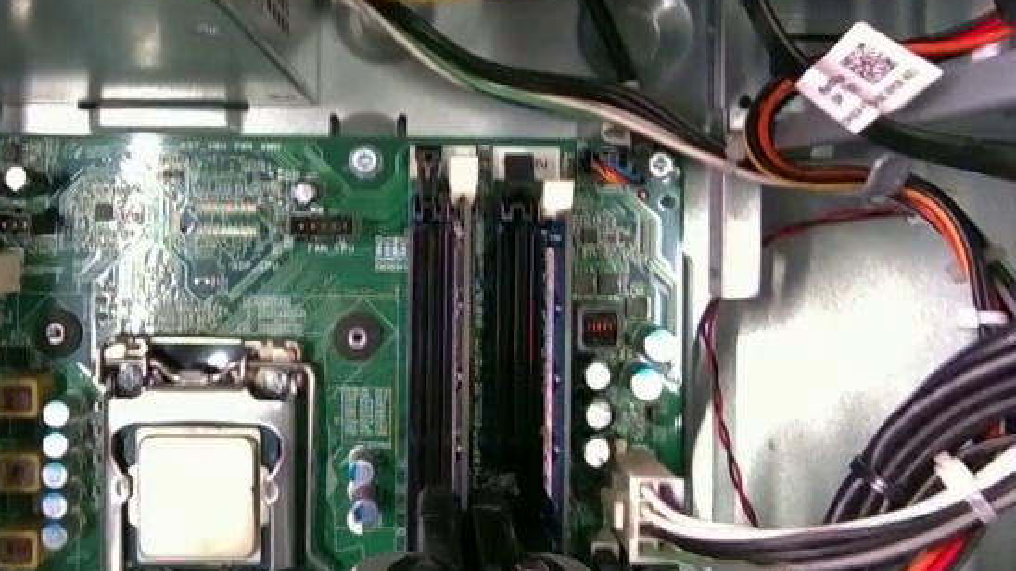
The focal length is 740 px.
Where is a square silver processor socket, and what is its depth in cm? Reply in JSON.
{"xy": [193, 508], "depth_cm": 17.6}
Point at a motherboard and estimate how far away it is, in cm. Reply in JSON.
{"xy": [149, 369], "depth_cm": 17.8}
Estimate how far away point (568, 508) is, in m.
0.161
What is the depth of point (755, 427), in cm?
19.5
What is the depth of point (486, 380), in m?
0.165
